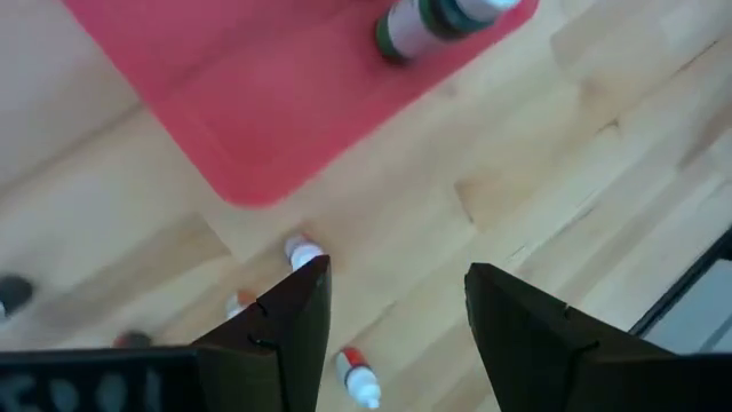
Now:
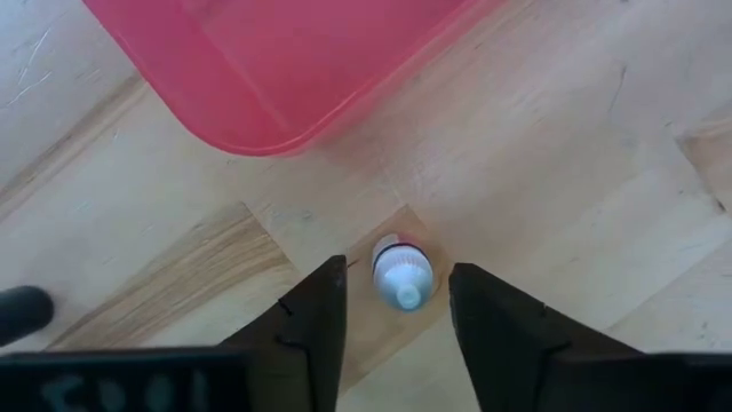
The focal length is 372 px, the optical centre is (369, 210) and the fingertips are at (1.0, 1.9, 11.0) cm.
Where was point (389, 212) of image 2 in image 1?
[296, 220]
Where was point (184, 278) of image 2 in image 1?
[149, 266]
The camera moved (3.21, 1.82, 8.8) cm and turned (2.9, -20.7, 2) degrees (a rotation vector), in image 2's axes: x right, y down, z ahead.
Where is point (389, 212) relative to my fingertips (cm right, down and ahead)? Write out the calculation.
Same point in image 1: (296, 220)
Lens distortion: small
Without the rotation = (296, 220) rotated by (-2.9, 20.7, -2) degrees = (433, 239)
Shift in x = 433 - 389 = 44 px
Pixels from centre = 433 - 369 = 64 px
Depth = (focal length * move right - pixels from centre * move ahead) / shift = (372 * 3.21 - 64 * 8.8) / 44 = (1194.12 - 563.2) / 44 = 630.92 / 44 = 14.3 cm
Right of the camera = (x - centre x) * depth / focal length = (389 - 369) * 14.3 / 372 = 0.8 cm
Down from the camera = (y - centre y) * depth / focal length = (212 - 210) * 14.3 / 372 = 0.1 cm
Offset = (right, down, depth) - fingertips = (0.8, 0.1, 14.3) - (1.0, 1.9, 11.0) = (-0.2, -1.8, 3.3) cm
Is that point where the fingertips would close? no
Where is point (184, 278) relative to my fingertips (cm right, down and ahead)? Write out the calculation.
Same point in image 1: (149, 266)
Lens distortion: small
Without the rotation = (149, 266) rotated by (-2.9, 20.7, -2) degrees = (305, 282)
Shift in x = 305 - 184 = 121 px
Pixels from centre = 305 - 369 = -64 px
Depth = (focal length * move right - pixels from centre * move ahead) / shift = (372 * 3.21 - (-64) * 8.8) / 121 = (1194.12 - (-563.2)) / 121 = 1757.32 / 121 = 14.5 cm
Right of the camera = (x - centre x) * depth / focal length = (184 - 369) * 14.5 / 372 = -7.2 cm
Down from the camera = (y - centre y) * depth / focal length = (278 - 210) * 14.5 / 372 = 2.7 cm
Offset = (right, down, depth) - fingertips = (-7.2, 2.7, 14.5) - (1.0, 1.9, 11.0) = (-8.2, 0.8, 3.5) cm
Is that point where the fingertips would close? no
